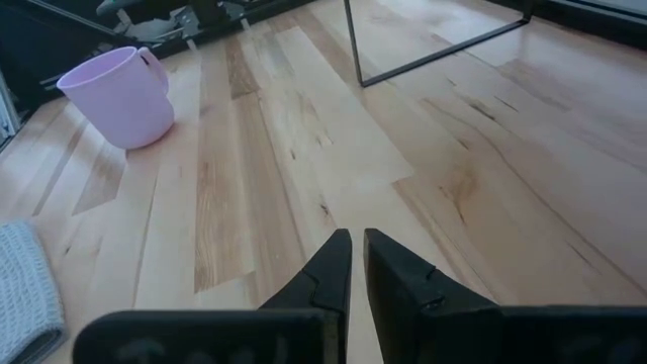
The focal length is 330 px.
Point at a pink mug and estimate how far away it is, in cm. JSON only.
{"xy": [115, 86], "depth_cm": 33.0}
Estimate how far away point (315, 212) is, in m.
0.242
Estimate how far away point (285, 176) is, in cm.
28.1
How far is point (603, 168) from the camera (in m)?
0.205
